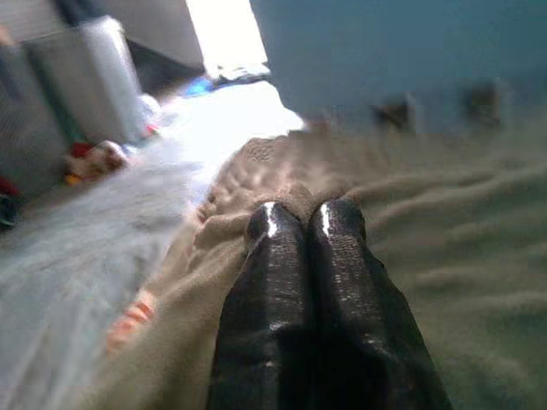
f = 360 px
Question: Depth reading at point (360, 97)?
A. 36.5 cm
B. 68.0 cm
C. 19.5 cm
Answer: A

Question: What's the depth of point (349, 90) in this frame?
A. 17.7 cm
B. 36.1 cm
Answer: B

Question: Could you check which is nearer to the camera, point (366, 111) or point (115, 268)?
A. point (115, 268)
B. point (366, 111)
Answer: B

Question: Does the camera see point (0, 328) from a shorter distance than point (175, 331)?
A. Yes
B. No
Answer: B

